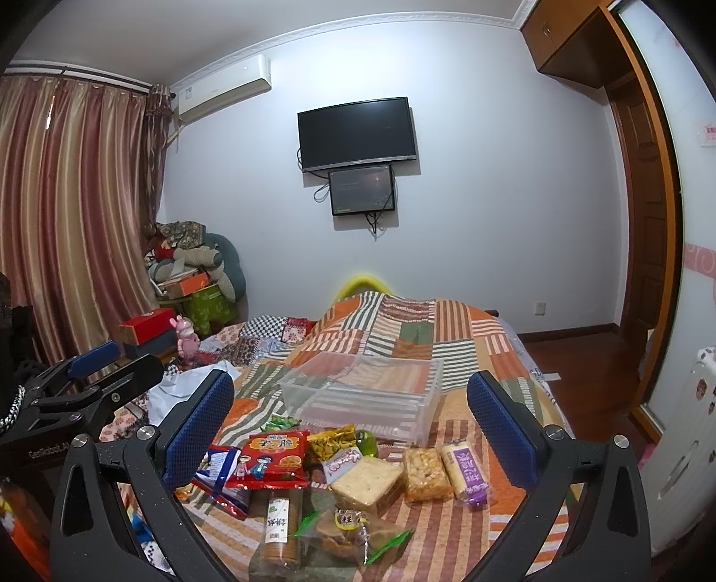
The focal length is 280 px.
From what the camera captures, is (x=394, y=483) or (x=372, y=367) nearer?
(x=394, y=483)

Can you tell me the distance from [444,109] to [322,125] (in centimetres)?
79.7

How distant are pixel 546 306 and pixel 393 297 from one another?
137.0 cm

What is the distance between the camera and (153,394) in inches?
27.18

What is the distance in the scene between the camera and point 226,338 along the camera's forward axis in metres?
1.297

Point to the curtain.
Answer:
[75,201]

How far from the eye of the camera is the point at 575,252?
57.78 inches

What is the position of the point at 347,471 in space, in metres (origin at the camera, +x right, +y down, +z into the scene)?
(-0.002, 0.202, 0.276)

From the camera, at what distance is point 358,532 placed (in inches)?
7.31

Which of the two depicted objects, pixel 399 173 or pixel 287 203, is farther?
pixel 287 203

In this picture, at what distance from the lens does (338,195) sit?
1.620 m

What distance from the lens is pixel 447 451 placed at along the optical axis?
310 mm

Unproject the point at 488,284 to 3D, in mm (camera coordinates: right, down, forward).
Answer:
(927, -85, 1675)

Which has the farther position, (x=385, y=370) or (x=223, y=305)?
(x=223, y=305)

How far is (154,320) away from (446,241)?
170.0 cm

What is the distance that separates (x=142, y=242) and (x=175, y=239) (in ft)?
1.040

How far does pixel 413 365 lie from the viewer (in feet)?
1.639

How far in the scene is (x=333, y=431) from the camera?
33.9cm
